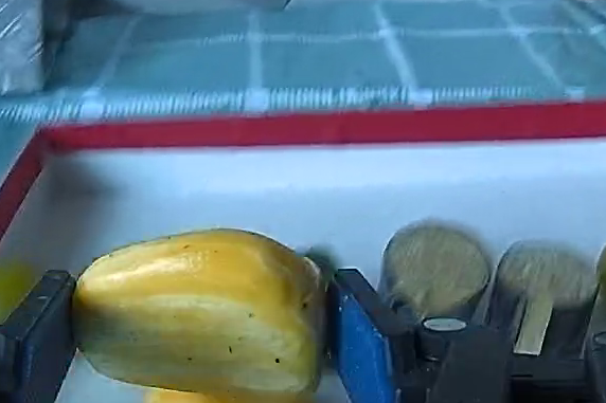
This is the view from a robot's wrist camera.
Whats the length of the yellow fruit at (208, 308)
Spell it out.
Five centimetres.

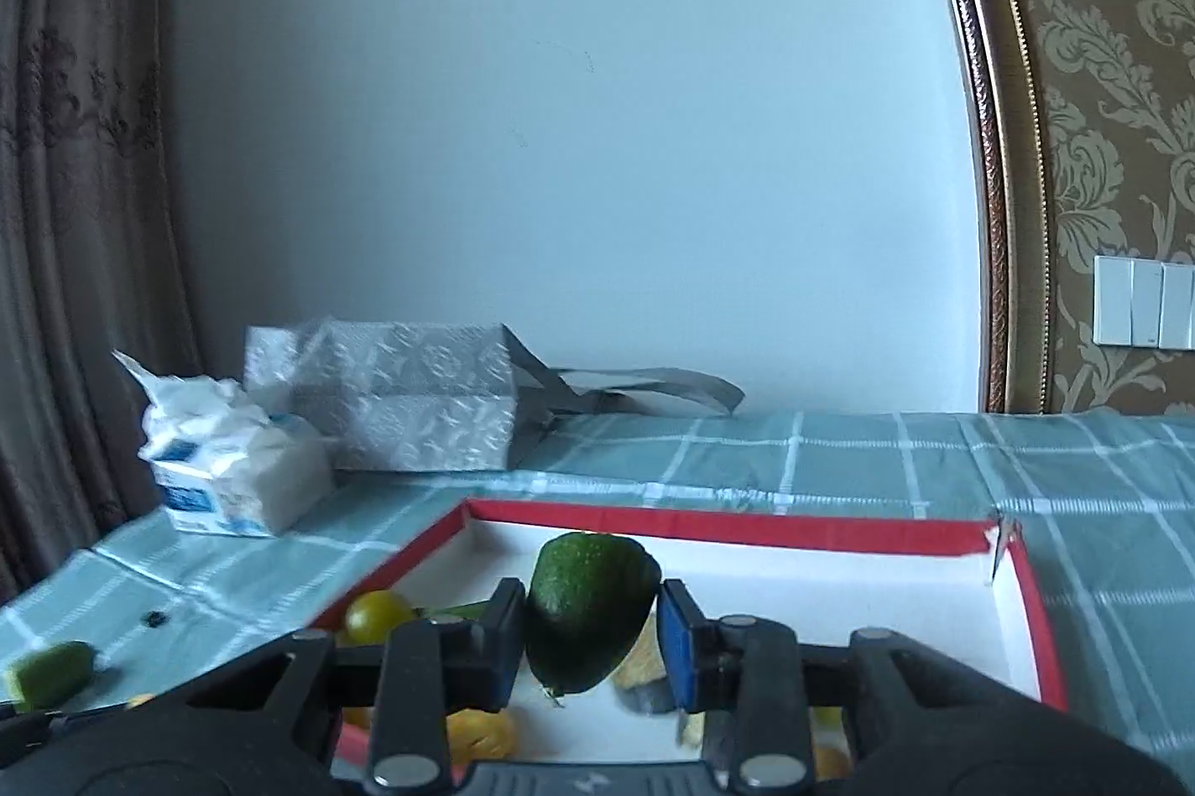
Whats the length of the dark green fruit at (595, 585)
Spell it out.
Three centimetres.

